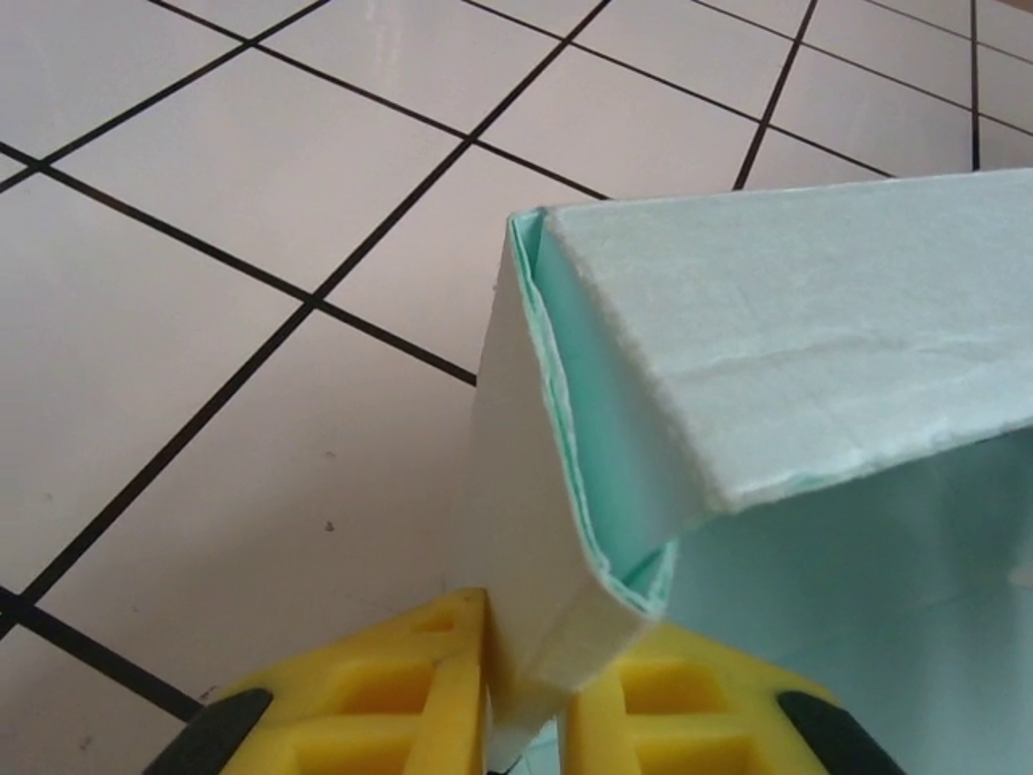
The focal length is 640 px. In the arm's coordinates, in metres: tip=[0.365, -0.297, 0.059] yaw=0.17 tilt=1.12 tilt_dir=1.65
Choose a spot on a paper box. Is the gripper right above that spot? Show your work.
Paper box: pixel (754, 404)
Spot straight below the gripper: (523, 623)
Gap right in the picture ~ 0.009 m
Gap up in the picture ~ 0.000 m
Picture right, in the arm's axes = (cos(yaw), sin(yaw)) = (cos(0.17), sin(0.17)) = (0.986, 0.169)
Picture up, in the arm's axes = (-sin(yaw), cos(yaw)) = (-0.169, 0.986)
Move = gap right * picture right + gap up * picture up = 0.009 * (0.986, 0.169) + 0.000 * (-0.169, 0.986) = (0.009, 0.002) m
New position = tip + move = (0.365, -0.297) + (0.009, 0.002) = (0.374, -0.295) m
Distance to move = sqrt(0.009**2 + 0.002**2) = 0.009 m
Lined up (within 0.02 m)? 0.009 < 0.02, so yes
